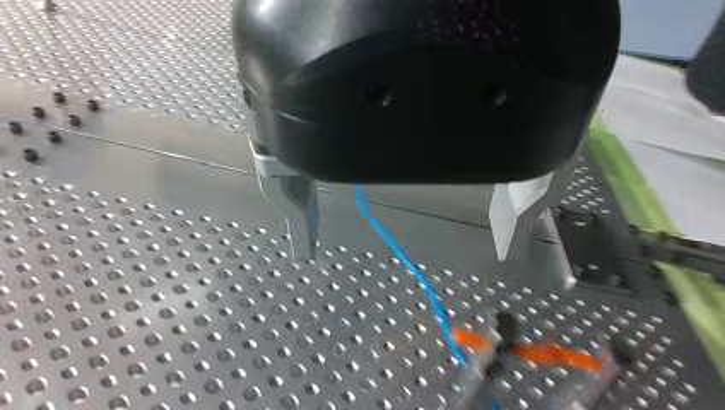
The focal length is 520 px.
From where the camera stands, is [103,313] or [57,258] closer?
[103,313]

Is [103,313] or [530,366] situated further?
[530,366]

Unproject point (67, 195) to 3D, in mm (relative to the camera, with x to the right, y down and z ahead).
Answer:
(-210, -18, 363)

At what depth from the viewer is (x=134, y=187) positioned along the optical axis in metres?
0.385

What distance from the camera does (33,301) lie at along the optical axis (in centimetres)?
29.3

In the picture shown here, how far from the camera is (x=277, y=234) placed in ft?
1.235

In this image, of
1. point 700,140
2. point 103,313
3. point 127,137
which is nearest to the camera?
point 103,313

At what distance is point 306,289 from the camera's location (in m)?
0.339

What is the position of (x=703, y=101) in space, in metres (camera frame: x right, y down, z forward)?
(0.600, -0.214, 0.932)

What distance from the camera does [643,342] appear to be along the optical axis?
1.198 feet

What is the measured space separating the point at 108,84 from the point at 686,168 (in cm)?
64.7

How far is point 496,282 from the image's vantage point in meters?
0.385

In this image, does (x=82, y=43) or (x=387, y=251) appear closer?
(x=387, y=251)

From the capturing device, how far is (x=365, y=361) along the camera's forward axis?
0.303 meters

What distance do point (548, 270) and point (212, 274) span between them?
0.253 metres

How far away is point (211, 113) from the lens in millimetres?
496

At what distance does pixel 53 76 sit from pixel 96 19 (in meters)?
0.160

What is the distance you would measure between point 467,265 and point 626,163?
321mm

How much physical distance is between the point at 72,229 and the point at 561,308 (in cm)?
33.8

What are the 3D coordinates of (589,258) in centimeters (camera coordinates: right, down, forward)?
(18.0, 3.1, 42.5)

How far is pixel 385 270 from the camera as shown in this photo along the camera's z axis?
1.214 ft

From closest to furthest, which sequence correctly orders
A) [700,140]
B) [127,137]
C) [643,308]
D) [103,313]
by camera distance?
[103,313] → [643,308] → [127,137] → [700,140]

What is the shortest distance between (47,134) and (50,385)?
0.772ft
